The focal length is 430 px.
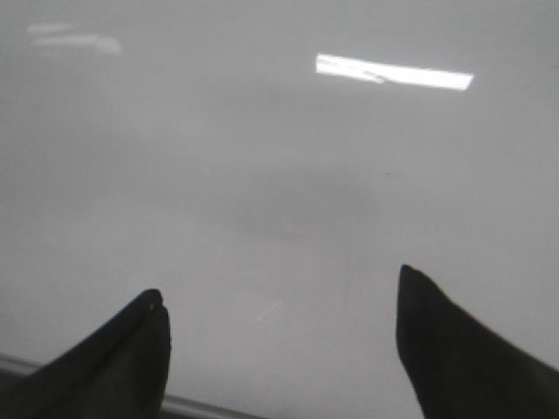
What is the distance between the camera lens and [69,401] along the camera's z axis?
0.067 m

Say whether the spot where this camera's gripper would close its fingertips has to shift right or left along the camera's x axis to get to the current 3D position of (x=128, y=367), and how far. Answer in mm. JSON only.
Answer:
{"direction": "left", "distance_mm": 33}

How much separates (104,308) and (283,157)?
217 mm

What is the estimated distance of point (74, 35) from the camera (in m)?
0.333

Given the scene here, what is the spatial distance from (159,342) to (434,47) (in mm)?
269

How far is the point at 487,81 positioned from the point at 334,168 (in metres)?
0.118

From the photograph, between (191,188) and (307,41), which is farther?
(191,188)

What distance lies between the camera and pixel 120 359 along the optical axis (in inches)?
3.36

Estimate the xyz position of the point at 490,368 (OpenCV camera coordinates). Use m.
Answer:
(0.036, 0.029, 0.073)

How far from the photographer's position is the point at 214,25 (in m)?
0.314

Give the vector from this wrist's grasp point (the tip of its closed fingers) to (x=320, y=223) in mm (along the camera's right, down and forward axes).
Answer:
(31, -14, 218)

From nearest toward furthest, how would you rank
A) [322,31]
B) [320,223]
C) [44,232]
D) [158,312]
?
[158,312], [322,31], [320,223], [44,232]

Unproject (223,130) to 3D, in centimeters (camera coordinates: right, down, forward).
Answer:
(-4.1, -5.3, 33.0)

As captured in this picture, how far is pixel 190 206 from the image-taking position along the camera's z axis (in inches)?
13.81

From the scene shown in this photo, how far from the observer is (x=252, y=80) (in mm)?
318

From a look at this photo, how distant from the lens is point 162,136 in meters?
0.340

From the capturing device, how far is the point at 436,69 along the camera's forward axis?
296mm

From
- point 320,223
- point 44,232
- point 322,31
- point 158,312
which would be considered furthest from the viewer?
point 44,232

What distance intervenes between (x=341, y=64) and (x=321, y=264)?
0.153m

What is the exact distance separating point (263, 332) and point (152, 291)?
0.901 feet

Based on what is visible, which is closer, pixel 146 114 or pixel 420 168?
pixel 420 168

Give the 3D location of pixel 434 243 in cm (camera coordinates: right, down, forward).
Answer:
(11.8, 3.3, 32.3)

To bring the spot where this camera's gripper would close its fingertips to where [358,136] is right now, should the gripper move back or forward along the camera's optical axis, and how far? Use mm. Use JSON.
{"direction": "forward", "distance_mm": 198}

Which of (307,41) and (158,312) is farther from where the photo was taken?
(307,41)

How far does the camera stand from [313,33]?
304 mm

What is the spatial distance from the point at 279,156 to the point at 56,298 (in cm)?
24.9

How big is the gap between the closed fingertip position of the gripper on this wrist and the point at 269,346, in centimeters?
27.1
